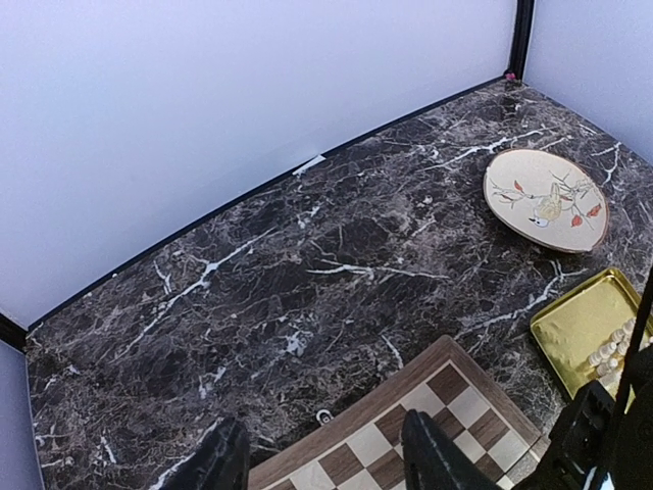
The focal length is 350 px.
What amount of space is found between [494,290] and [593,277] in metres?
0.141

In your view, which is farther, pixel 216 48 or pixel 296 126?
pixel 296 126

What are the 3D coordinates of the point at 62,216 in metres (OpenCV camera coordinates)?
(-0.354, -0.041, 0.396)

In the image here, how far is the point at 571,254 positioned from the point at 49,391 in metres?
0.742

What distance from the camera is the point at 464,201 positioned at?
0.457 meters

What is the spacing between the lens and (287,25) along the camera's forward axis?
1.324ft

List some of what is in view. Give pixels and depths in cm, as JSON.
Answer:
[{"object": "gold tray", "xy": [582, 325], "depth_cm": 31.7}, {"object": "cream floral plate", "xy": [546, 199], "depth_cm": 42.2}]

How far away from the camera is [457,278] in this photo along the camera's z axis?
0.390 meters

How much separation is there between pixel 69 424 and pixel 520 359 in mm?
551

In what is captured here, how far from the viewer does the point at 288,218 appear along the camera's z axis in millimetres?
486

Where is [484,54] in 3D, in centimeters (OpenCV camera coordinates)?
(36.2, -41.7, 62.6)

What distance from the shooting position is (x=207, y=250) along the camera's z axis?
18.71 inches

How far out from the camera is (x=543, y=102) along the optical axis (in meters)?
0.589

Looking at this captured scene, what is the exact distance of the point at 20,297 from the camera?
1.366ft

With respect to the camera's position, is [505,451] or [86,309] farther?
[86,309]

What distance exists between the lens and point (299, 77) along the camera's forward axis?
0.468 metres

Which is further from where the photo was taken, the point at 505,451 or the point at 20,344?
the point at 20,344

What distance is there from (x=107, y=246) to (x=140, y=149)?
0.540 feet
